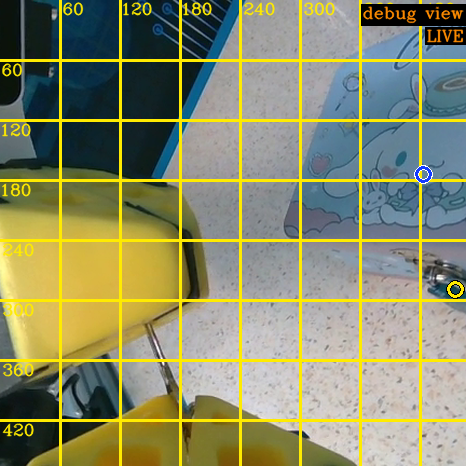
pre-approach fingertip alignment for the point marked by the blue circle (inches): right 4.4; up 0.9
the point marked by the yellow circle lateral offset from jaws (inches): right 5.3
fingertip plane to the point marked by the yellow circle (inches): 4.5
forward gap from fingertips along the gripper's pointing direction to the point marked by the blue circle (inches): 5.0
